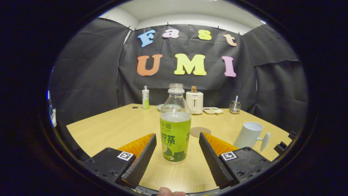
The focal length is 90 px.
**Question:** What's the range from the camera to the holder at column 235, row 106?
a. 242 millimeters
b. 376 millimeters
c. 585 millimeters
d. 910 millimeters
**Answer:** c.

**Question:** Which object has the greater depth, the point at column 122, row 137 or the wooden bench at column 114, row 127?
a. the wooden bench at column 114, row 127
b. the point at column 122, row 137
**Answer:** a.

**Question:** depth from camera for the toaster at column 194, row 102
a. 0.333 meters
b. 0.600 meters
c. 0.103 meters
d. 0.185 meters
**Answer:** b.

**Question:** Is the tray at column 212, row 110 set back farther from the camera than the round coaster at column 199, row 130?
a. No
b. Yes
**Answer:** b.

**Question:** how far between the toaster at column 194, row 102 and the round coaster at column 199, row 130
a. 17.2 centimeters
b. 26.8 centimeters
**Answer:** b.

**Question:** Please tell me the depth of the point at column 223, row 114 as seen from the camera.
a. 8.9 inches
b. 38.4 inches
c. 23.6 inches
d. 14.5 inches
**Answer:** c.

